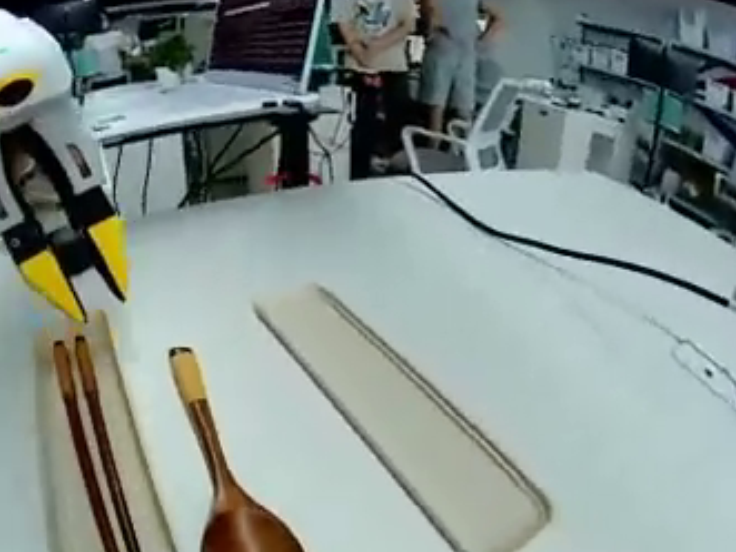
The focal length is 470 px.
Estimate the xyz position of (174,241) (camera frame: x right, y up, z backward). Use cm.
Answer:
(-18.0, 3.7, -41.7)

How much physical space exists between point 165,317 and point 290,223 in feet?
0.639

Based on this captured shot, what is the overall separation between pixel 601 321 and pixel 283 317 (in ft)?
0.848

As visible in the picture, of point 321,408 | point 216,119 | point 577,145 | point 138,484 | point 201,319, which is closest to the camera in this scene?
point 138,484

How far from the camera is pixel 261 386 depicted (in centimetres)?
24.8

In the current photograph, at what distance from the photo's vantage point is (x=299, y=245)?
0.419 m

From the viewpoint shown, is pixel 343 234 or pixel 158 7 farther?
pixel 158 7

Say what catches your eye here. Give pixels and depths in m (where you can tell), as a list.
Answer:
- chopsticks [110, 470]: 0.175 m
- spoon [227, 508]: 0.165 m
- wider tray [405, 426]: 0.231 m
- black cable [597, 257]

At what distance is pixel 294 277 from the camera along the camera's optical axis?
36.4cm

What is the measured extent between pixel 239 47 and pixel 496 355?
552 millimetres

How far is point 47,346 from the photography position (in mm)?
255

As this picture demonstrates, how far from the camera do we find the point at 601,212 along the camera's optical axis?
65.0 cm

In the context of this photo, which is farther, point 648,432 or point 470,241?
point 470,241

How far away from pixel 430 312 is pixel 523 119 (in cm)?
308.0

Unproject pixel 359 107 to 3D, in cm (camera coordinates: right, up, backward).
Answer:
(-1.0, 82.5, -220.4)

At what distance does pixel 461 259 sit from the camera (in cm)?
42.3

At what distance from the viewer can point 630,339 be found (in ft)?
1.108

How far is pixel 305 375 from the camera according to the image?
26.0cm
